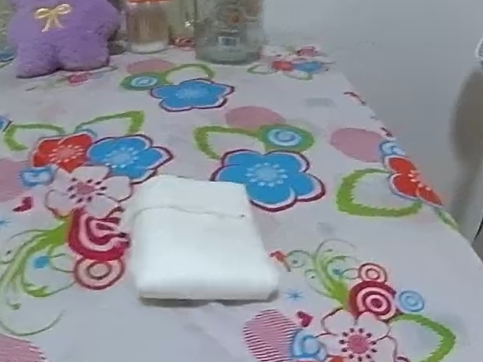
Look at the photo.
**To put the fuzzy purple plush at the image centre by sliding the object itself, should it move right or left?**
right

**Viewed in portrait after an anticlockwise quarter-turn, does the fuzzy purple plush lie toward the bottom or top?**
bottom

